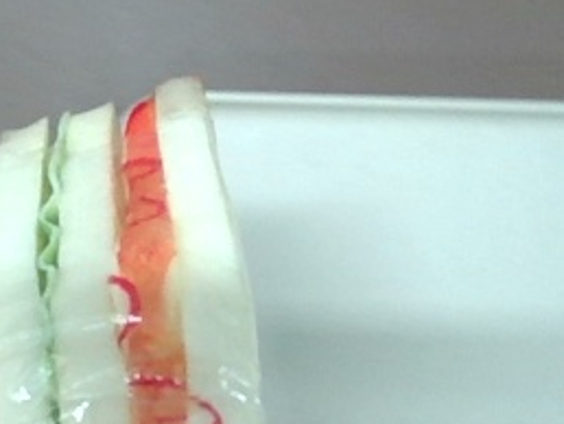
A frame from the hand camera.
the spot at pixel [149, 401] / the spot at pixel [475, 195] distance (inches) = 10.0
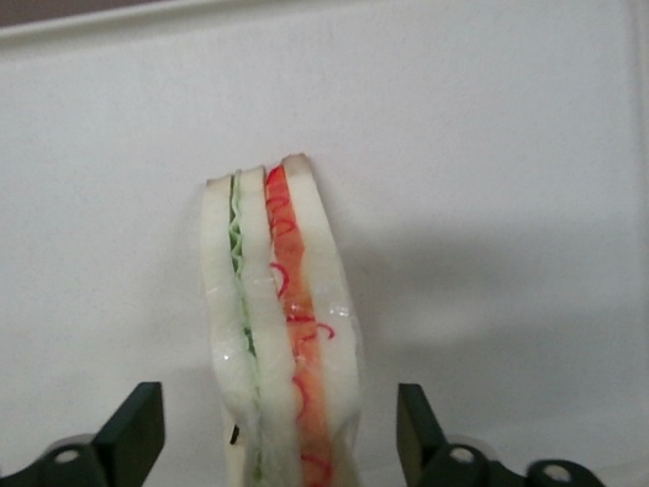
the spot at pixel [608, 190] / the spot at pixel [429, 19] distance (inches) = 4.5
